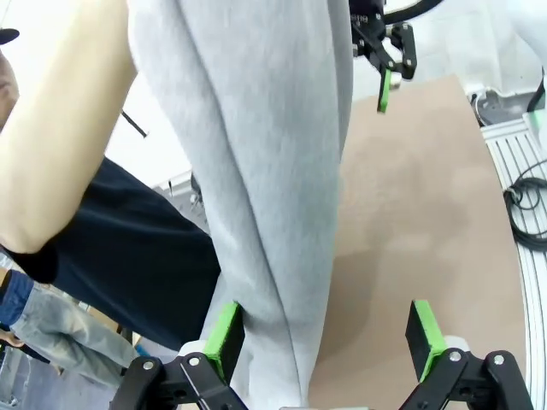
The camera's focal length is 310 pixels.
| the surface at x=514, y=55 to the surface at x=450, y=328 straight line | 71.0 inches |
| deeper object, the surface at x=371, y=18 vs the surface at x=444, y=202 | the surface at x=444, y=202 |
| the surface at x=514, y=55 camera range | 48.7 inches |
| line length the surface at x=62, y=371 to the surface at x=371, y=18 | 146.2 inches |
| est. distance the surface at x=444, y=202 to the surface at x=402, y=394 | 12.6 inches |
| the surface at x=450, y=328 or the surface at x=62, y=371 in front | the surface at x=450, y=328 |
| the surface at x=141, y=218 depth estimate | 22.8 inches |
